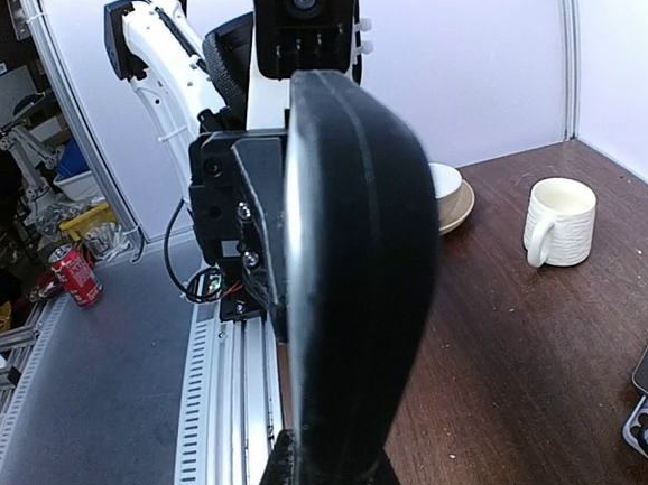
Depth order question: does the point at (628, 208) come after the point at (93, 465) going away from the camera?
Yes.

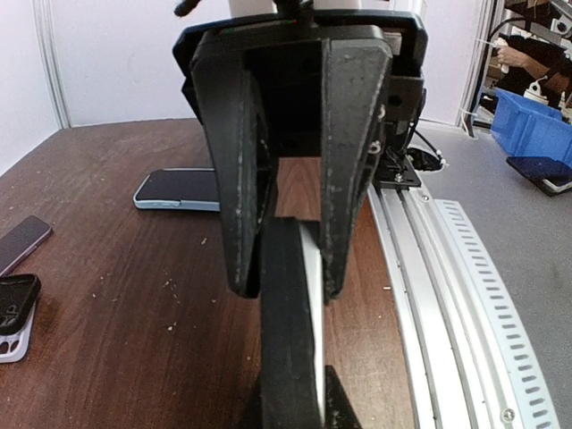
Depth order question: does the point at (424, 239) come after the point at (498, 281) going away from the camera?
Yes.

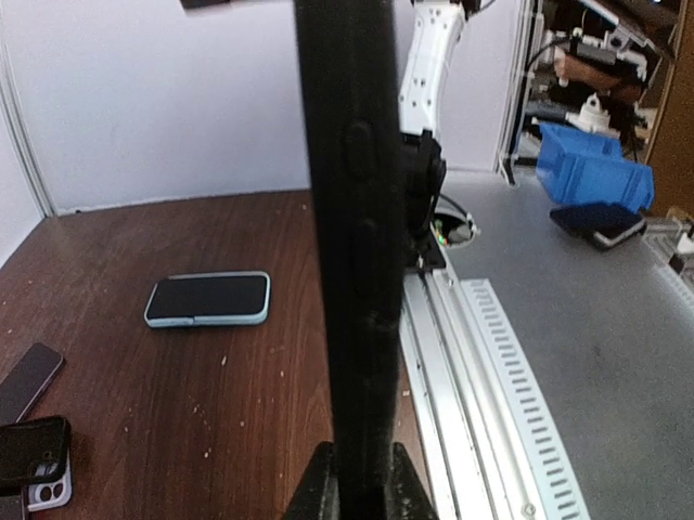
Depth order question: does the point at (551, 120) come after the point at (282, 56) going away from the camera?
Yes.

